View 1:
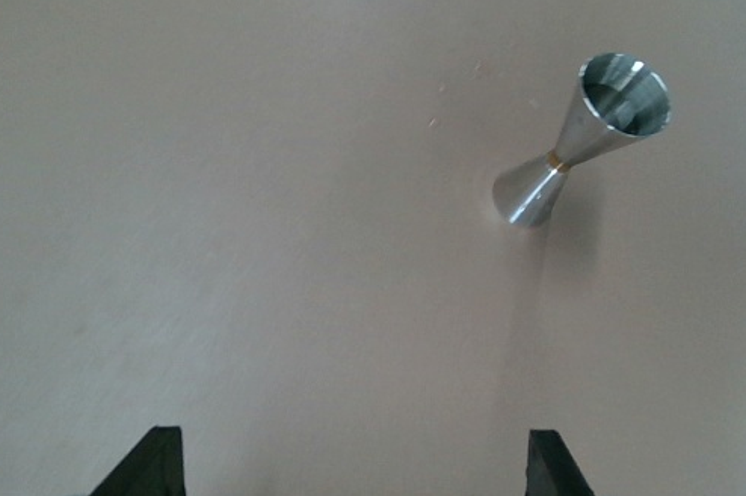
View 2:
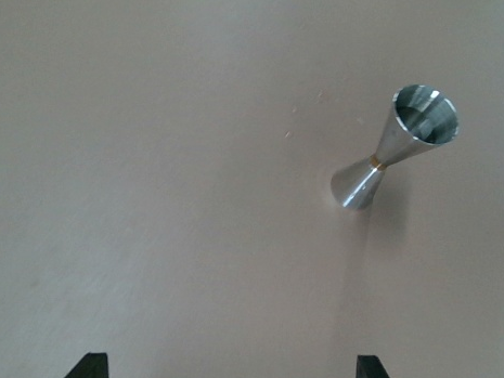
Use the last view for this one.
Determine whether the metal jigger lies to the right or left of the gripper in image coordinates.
Right.
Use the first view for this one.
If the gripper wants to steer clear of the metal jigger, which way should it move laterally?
Left.
